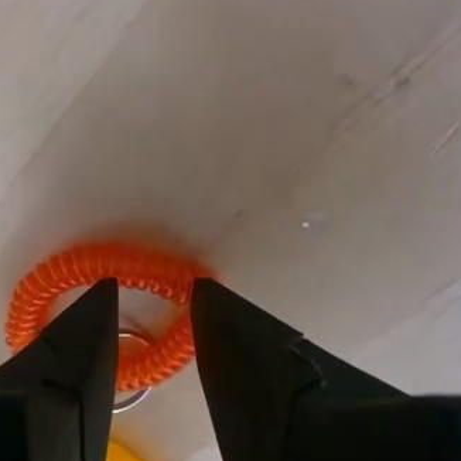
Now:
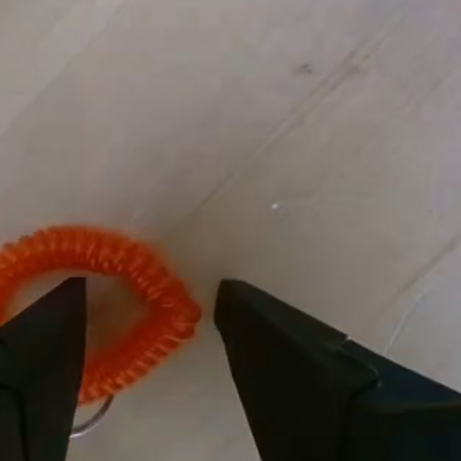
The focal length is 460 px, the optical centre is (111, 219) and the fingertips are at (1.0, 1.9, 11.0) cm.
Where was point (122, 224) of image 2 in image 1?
[157, 236]
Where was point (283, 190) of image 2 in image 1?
[315, 207]
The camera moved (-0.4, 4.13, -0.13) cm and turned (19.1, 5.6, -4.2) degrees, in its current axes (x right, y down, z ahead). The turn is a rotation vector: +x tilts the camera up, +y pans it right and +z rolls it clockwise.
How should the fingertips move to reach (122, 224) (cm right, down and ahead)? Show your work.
Same point in image 1: (157, 236)
Lens distortion: small
With the camera's turn undone = (157, 236) rotated by (-19.1, -5.6, 4.2) degrees = (106, 399)
Shift in y = 399 - 224 = 175 px
Pixels from centre = 399 - 219 = 180 px
Depth = (focal length * move down - pixels from centre * move ahead) / shift = (460 * 4.13 - 180 * (-0.13)) / 175 = (1899.8 - (-23.4)) / 175 = 1923.2 / 175 = 11.0 cm
Right of the camera = (x - centre x) * depth / focal length = (122 - 111) * 11.0 / 460 = 0.3 cm
Down from the camera = (y - centre y) * depth / focal length = (224 - 219) * 11.0 / 460 = 0.1 cm
From the fingertips = (right, down, depth) - fingertips = (0.3, 0.1, 11.0) - (1.0, 1.9, 11.0) = (-0.7, -1.8, 0.0) cm
Would closing now pinch that exact spot? maybe
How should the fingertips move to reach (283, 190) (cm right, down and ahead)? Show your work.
Same point in image 1: (315, 207)
Lens distortion: small
With the camera's turn undone = (315, 207) rotated by (-19.1, -5.6, 4.2) degrees = (267, 376)
Shift in y = 376 - 190 = 186 px
Pixels from centre = 376 - 219 = 157 px
Depth = (focal length * move down - pixels from centre * move ahead) / shift = (460 * 4.13 - 157 * (-0.13)) / 186 = (1899.8 - (-20.41)) / 186 = 1920.21 / 186 = 10.3 cm
Right of the camera = (x - centre x) * depth / focal length = (283 - 111) * 10.3 / 460 = 3.9 cm
Down from the camera = (y - centre y) * depth / focal length = (190 - 219) * 10.3 / 460 = -0.6 cm
From the fingertips = (right, down, depth) - fingertips = (3.9, -0.6, 10.3) - (1.0, 1.9, 11.0) = (2.9, -2.5, -0.7) cm
Would closing now pinch that exact spot? no
